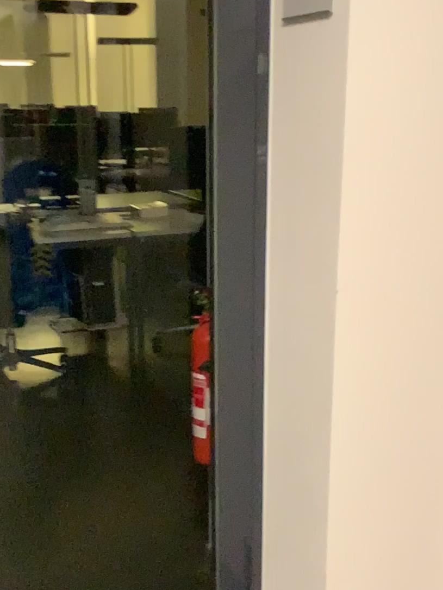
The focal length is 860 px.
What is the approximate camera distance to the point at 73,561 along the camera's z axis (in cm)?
269

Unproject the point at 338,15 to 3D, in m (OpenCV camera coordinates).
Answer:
(0.22, -0.54, 1.71)

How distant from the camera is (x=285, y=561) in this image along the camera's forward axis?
7.01 feet

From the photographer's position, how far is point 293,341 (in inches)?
78.2

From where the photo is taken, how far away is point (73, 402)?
4031 millimetres

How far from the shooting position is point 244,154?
82.1 inches

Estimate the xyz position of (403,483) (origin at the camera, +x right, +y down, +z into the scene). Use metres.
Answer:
(0.42, 0.44, 2.00)

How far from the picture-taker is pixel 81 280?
15.8 feet

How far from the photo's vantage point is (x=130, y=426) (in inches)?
148

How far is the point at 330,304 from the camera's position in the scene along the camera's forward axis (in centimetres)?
185

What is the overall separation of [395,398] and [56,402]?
243 centimetres

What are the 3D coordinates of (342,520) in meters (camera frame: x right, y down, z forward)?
(0.28, 0.52, 1.95)

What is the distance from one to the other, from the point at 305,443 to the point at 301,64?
0.83 metres

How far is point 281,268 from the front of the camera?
200 centimetres
